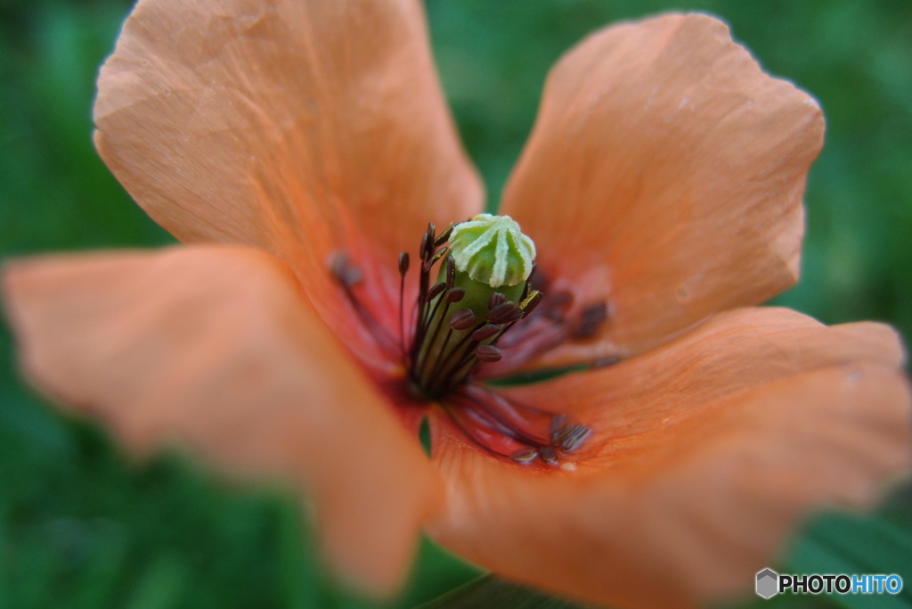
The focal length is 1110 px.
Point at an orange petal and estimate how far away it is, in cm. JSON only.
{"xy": [663, 179], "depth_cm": 6.6}
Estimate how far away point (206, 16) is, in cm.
5.8
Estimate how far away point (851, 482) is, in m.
0.04
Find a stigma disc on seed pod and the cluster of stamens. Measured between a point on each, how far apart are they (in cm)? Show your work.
Stigma disc on seed pod: pixel (492, 251), depth ≈ 6.2 cm
Cluster of stamens: pixel (473, 348), depth ≈ 6.6 cm
Difference in the image plane ≈ 0.6 cm
Depth difference = 6.6 - 6.2 = 0.4 cm
Total distance = sqrt(difference in the image plane^2 + depth difference^2) = sqrt(0.6^2 + 0.4^2) = 0.7 cm
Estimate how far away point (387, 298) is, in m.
0.07
